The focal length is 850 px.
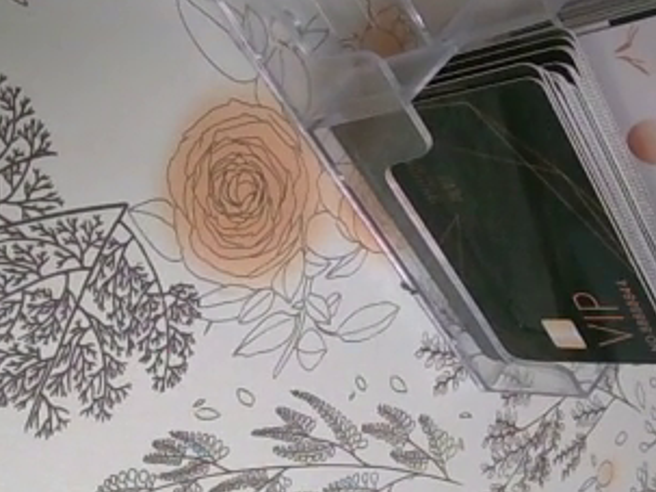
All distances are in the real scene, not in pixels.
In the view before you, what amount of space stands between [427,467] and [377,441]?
0.071 feet

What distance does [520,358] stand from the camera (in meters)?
0.228

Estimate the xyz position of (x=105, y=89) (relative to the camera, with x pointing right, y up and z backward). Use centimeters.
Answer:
(-4.4, 3.1, -16.5)

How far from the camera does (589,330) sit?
0.207m

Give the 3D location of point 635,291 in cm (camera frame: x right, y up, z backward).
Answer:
(6.9, -1.0, -19.1)

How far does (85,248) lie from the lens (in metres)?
0.165

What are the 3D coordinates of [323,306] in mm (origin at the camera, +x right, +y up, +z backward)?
(-1, -15, -204)

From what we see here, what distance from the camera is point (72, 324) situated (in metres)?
0.164

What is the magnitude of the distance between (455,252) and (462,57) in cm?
5.2

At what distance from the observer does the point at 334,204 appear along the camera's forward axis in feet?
0.668

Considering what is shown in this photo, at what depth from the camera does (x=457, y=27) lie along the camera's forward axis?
0.655ft

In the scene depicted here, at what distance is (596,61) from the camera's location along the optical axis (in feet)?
0.566

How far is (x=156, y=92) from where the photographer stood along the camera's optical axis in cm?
17.2

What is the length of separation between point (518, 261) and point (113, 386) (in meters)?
0.097

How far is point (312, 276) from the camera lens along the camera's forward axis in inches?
7.92

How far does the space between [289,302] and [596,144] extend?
0.248 ft

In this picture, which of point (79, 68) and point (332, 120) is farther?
point (332, 120)

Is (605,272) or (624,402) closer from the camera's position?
(605,272)

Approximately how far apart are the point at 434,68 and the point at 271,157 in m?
0.041

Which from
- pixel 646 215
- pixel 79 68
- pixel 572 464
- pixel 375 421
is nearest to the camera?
pixel 79 68

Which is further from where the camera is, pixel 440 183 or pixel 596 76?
pixel 440 183

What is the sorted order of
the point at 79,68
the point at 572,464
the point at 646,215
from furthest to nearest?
the point at 572,464 → the point at 646,215 → the point at 79,68
